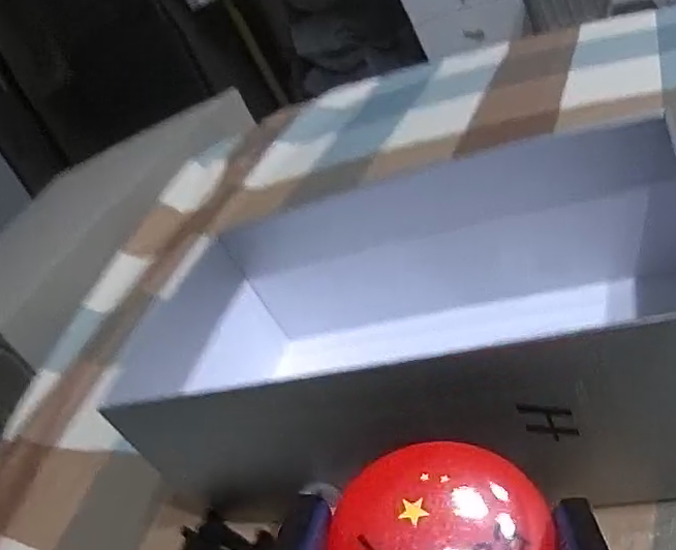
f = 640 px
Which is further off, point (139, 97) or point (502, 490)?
Point (139, 97), by depth.
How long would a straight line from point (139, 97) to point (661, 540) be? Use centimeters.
Best guess: 222.4 centimetres.
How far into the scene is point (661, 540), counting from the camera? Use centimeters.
The depth is 13.5 centimetres.
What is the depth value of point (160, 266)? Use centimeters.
Approximately 46.2 centimetres.
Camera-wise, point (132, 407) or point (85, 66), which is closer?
Point (132, 407) is in front.
